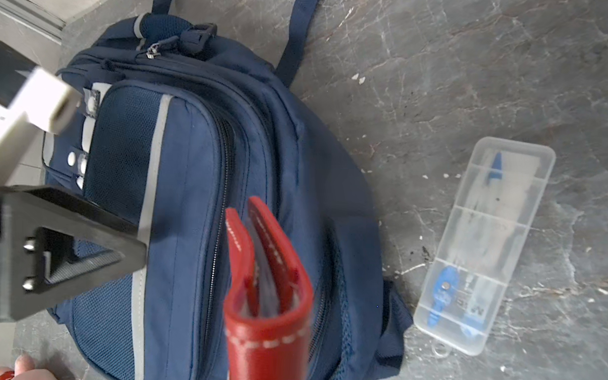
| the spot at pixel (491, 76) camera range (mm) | 253 |
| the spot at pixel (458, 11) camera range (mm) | 272 |
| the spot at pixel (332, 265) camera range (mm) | 225 |
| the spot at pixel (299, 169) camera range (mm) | 223 |
